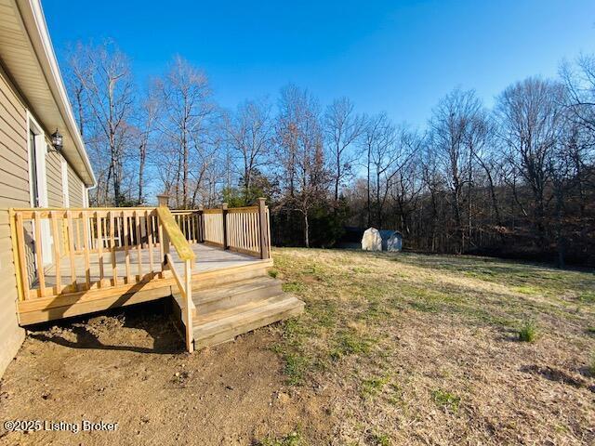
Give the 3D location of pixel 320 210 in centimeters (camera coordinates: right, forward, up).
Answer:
(148, 1747, 82)

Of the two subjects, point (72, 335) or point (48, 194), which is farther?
point (48, 194)

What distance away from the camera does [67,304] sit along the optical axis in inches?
111

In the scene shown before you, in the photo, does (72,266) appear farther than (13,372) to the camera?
Yes

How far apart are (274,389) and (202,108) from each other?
58.2 ft

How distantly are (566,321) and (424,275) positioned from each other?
9.47ft

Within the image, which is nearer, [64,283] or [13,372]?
[13,372]

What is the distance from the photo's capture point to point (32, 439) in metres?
1.67

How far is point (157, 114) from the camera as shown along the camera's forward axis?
665 inches

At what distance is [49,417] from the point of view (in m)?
1.85

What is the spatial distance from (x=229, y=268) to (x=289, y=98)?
16350 mm

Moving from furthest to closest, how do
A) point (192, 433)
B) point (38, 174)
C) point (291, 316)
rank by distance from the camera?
point (38, 174) > point (291, 316) > point (192, 433)

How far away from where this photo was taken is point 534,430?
1.77 metres

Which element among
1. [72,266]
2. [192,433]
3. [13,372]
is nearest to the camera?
[192,433]

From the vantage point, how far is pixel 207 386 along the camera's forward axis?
2242mm

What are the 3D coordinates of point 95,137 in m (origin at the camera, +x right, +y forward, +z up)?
(-12.20, 16.17, 5.19)

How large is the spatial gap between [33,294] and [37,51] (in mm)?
2367

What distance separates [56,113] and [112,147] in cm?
1410

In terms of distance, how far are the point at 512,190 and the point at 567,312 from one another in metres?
16.5

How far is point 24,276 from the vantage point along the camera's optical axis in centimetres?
265

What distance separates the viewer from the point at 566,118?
1320cm

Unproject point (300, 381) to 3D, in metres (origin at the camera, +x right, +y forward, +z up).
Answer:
(0.03, 2.29, -1.36)

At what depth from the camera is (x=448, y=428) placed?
179 centimetres
